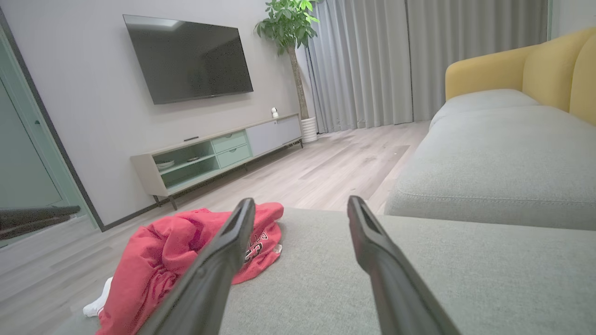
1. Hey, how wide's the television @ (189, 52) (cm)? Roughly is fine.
That'd be about 74 cm.
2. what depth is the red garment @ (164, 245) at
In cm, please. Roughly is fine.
It's 32 cm away.
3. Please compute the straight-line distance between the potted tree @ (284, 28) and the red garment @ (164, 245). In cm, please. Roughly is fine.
approx 350 cm
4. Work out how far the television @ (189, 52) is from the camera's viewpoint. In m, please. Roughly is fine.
2.23 m from the camera.
